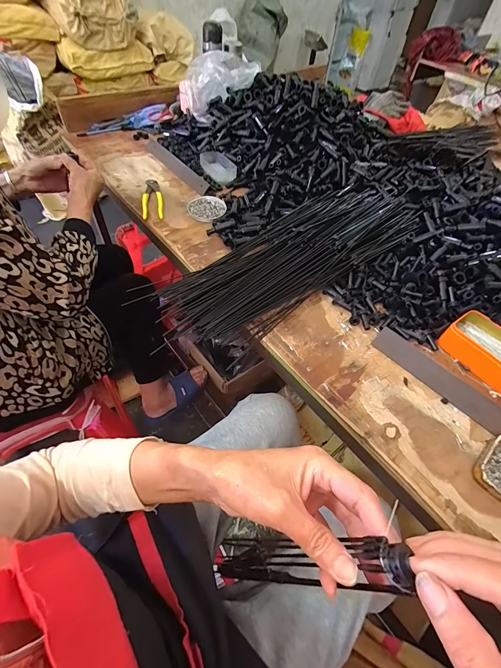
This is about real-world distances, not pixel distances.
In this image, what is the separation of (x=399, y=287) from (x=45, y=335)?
688 millimetres

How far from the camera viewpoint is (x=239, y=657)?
0.37 m

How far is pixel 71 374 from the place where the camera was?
0.64 m

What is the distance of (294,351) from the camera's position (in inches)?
20.37

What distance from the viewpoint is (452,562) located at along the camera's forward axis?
157mm

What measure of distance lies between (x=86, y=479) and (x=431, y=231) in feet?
2.39

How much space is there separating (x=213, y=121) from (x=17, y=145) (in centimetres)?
125.7

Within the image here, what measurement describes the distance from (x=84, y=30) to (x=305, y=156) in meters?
1.68

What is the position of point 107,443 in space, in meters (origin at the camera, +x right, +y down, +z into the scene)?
(-0.156, 0.119, 0.337)

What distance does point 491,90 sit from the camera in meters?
1.69

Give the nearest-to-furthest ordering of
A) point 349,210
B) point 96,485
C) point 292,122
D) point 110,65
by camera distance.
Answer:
point 96,485
point 349,210
point 292,122
point 110,65

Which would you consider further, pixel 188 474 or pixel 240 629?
pixel 240 629

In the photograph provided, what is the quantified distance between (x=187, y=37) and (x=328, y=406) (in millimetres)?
2191

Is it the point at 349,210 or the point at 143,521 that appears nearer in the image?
the point at 143,521

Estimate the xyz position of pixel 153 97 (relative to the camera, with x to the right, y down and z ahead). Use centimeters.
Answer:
(-32.1, -78.1, 102.1)

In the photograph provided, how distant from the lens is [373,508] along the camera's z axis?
203mm

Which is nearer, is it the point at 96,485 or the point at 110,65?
the point at 96,485

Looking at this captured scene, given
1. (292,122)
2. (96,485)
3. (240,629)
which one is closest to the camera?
(96,485)

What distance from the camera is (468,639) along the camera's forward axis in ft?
0.46

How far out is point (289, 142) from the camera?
813 mm

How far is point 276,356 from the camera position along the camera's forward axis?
0.52 metres

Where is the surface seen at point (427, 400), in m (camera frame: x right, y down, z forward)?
(0.273, 0.103, 0.479)

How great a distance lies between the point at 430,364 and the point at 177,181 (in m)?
0.73
